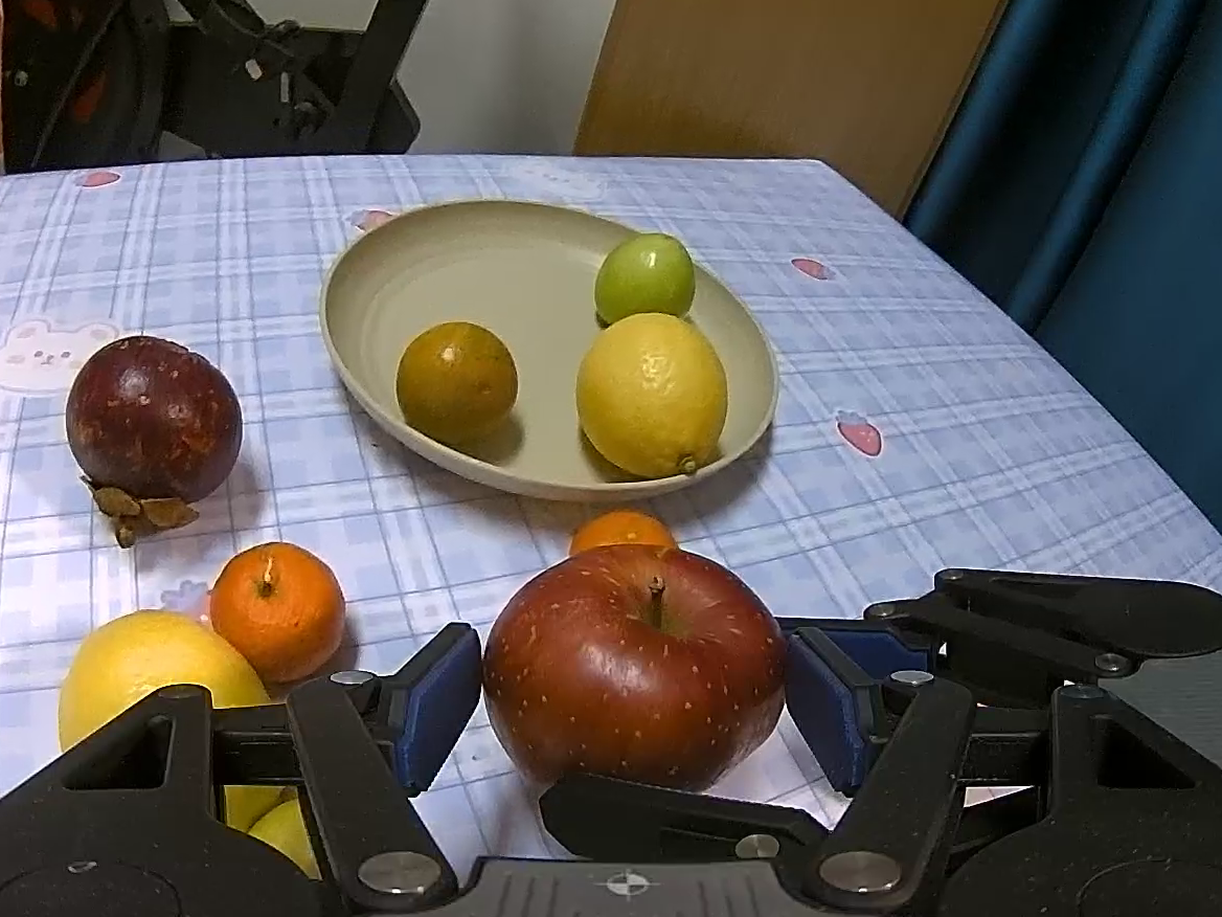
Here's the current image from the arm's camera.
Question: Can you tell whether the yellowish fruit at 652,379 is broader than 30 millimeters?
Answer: Yes.

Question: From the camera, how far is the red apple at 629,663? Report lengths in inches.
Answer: Estimated at 5.3 inches.

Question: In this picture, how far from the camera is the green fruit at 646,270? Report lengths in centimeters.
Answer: I'd say 33.6 centimeters.

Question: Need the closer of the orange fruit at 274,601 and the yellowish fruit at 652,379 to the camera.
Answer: The orange fruit.

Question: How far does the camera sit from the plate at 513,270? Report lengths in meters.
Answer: 0.368 meters or so.

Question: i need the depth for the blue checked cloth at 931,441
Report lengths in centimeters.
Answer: Its depth is about 38.2 centimeters.

